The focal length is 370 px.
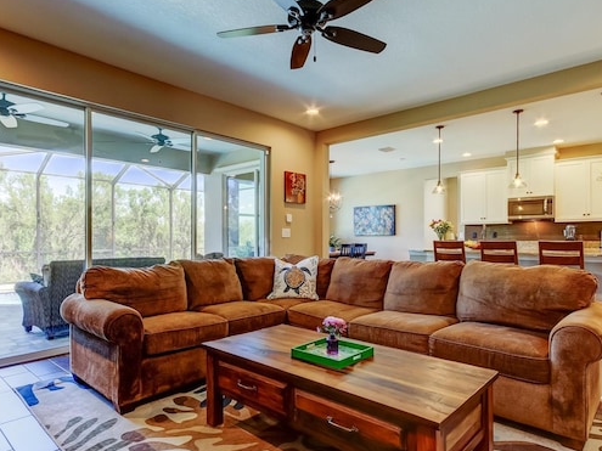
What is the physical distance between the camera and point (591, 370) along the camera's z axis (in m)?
2.13

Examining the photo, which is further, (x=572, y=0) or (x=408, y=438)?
(x=572, y=0)

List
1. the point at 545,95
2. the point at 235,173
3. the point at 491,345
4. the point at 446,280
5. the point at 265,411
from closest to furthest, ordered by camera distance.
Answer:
the point at 265,411 → the point at 491,345 → the point at 446,280 → the point at 545,95 → the point at 235,173

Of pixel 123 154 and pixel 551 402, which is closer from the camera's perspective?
pixel 551 402

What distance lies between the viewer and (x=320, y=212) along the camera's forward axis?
5.88 m

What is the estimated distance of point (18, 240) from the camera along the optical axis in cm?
336

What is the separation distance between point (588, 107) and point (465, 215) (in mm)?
3370

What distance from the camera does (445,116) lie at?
15.3ft

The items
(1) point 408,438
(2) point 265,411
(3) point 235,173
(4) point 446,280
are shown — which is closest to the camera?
(1) point 408,438

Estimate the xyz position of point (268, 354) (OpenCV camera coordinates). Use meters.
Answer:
(-0.18, 0.71, 2.04)

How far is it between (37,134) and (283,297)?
2.90 meters

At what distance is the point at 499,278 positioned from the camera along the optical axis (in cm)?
285

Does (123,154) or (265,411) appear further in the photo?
(123,154)

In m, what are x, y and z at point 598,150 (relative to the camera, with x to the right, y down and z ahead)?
(5.29, -1.34, 6.75)

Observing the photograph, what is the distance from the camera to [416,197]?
9.08 m

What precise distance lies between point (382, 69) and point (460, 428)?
3.29 metres

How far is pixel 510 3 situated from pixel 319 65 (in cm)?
164

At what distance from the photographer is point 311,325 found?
3214 millimetres

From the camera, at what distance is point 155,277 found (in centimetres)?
305

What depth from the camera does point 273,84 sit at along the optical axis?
13.6 ft

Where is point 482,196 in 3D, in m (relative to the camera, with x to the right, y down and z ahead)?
(3.76, -0.61, 7.84)

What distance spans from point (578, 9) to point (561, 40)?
1.60ft

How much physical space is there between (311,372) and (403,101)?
3.89m
